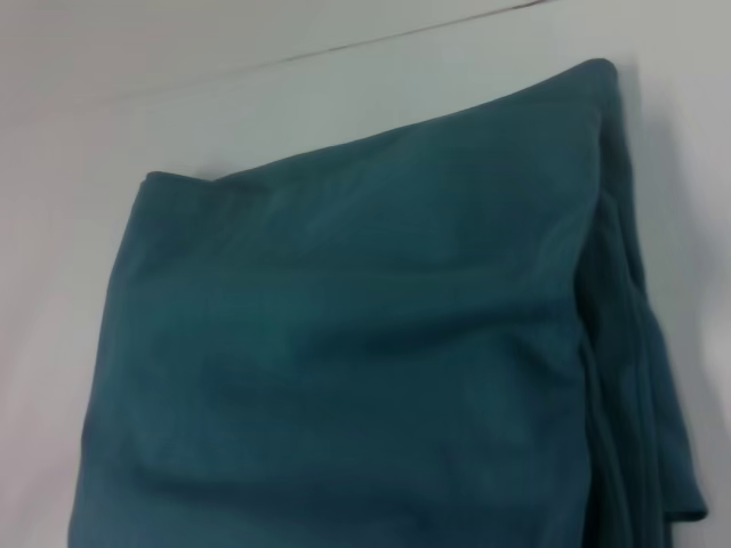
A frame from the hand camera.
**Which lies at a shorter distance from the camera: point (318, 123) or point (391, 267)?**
point (391, 267)

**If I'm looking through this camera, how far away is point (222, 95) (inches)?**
16.7in

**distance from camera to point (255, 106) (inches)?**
15.9in

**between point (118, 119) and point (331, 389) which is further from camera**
point (118, 119)

